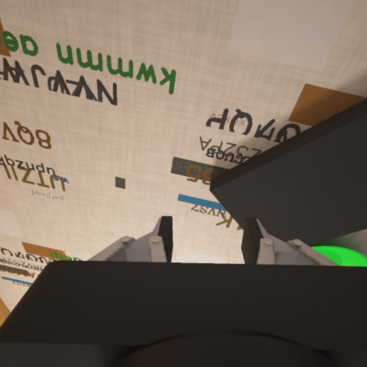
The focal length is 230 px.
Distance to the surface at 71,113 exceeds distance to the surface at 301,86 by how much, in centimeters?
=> roughly 5.6 cm
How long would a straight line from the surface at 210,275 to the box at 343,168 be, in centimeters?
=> roughly 21.7 cm
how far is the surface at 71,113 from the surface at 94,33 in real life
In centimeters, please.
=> roughly 9.1 cm
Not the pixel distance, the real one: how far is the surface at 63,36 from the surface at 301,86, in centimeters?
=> roughly 22.7 cm
